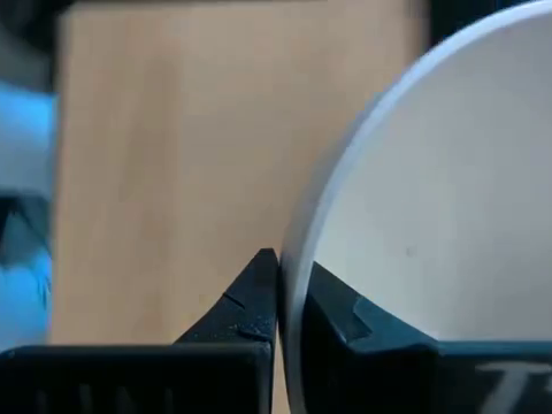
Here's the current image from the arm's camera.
Say the depth of the spot at x=401, y=243. Report lengths in m. Answer in JSON.
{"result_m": 0.117}

For the log: distance between the spot at x=447, y=227 and the spot at x=315, y=152, in m? Answer in JSON.
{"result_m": 0.092}

Which of these two is further from the camera: the spot at x=216, y=125, the spot at x=447, y=227? Answer in JSON.
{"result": "spot at x=216, y=125"}

Give me the depth of the spot at x=445, y=119. Report lengths in m. Answer in JSON.
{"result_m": 0.106}

